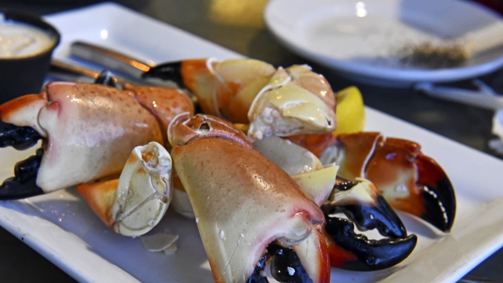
In this picture, how far from the camera is the spot at column 188, row 82? (in mm)
Maybe 463 millimetres.
In this picture, how far from the camera is the spot at column 257, row 203? (in mm)
Maybe 343 millimetres.
In this picture, how far from the camera is the lemon wedge? (in mm)
Maybe 466 millimetres.
In this picture, how far from the camera is the spot at column 455, row 151? (in mm)
Maybe 496 millimetres.
In this picture, how far from the camera is the spot at column 60, row 89? (in mm)
Maybe 395 millimetres.
Next, the distance between the lemon wedge at column 349, row 110 and the spot at column 455, row 151. (in mm)
That's roughly 74 millimetres.
